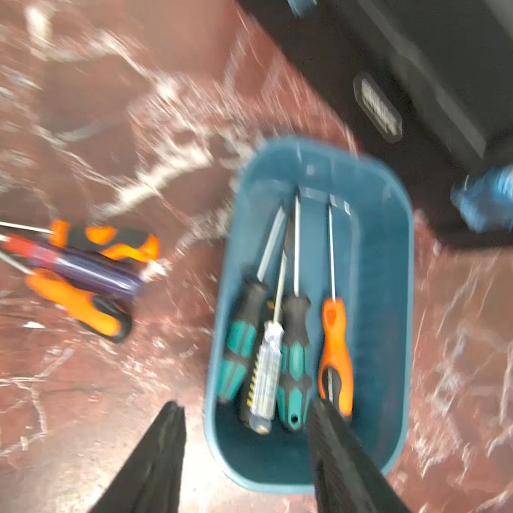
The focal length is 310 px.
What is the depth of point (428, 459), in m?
0.319
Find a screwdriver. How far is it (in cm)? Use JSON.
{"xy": [336, 370], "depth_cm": 27.3}
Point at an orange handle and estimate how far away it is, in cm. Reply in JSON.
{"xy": [88, 307], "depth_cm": 23.0}
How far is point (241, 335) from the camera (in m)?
0.253
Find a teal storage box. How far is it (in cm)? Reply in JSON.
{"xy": [266, 462], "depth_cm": 23.0}
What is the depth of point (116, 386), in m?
0.248
